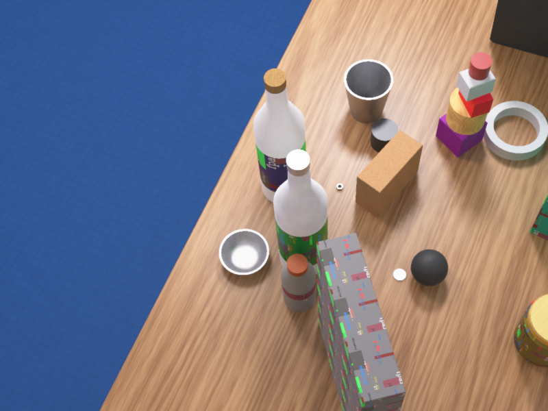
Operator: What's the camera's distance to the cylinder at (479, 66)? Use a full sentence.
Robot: In this image, the depth of the cylinder at (479, 66) is roughly 1.27 m.
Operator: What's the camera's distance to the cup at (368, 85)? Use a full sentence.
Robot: In this image, the depth of the cup at (368, 85) is roughly 1.48 m.
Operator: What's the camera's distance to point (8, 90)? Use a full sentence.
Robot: In this image, the depth of point (8, 90) is roughly 2.64 m.
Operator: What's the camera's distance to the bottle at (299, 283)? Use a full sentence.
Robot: In this image, the depth of the bottle at (299, 283) is roughly 1.24 m.
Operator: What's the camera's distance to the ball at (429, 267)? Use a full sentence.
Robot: In this image, the depth of the ball at (429, 267) is roughly 1.29 m.
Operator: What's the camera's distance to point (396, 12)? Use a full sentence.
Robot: In this image, the depth of point (396, 12) is roughly 1.58 m.
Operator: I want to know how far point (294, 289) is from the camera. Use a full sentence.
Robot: From the look of it, point (294, 289) is 1.25 m from the camera.
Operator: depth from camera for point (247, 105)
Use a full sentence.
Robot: The photo places point (247, 105) at a depth of 2.56 m.
